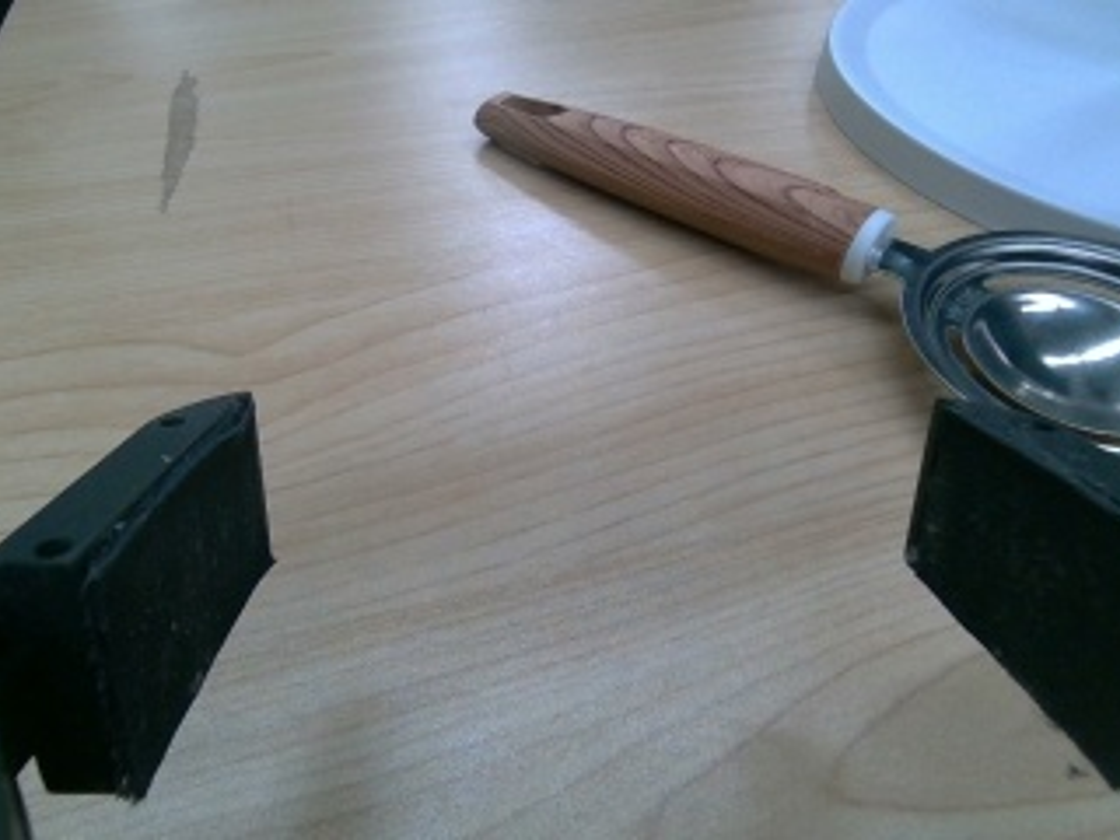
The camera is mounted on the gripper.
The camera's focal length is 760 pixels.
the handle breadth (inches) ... 0.8
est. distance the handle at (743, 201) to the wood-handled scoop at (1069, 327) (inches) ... 2.9
